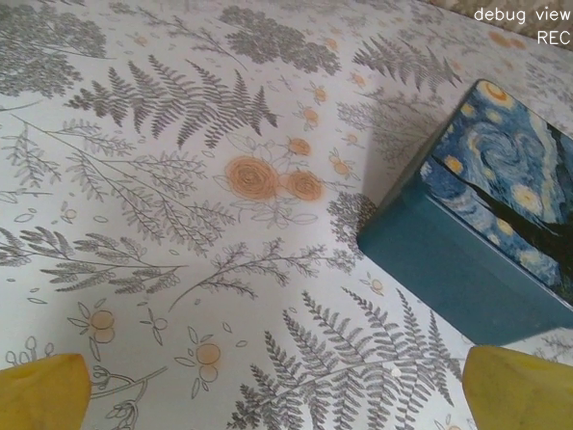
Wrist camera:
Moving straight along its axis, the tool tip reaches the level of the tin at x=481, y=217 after 127 mm.
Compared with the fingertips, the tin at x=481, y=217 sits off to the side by 120 mm right.
